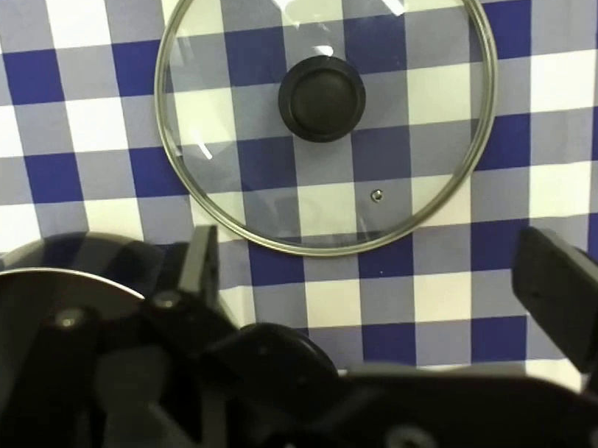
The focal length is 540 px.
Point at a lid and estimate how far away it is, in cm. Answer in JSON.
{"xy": [325, 82], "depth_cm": 34.5}
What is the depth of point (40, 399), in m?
0.09
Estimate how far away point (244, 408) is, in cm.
9.2
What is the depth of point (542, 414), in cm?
8.7
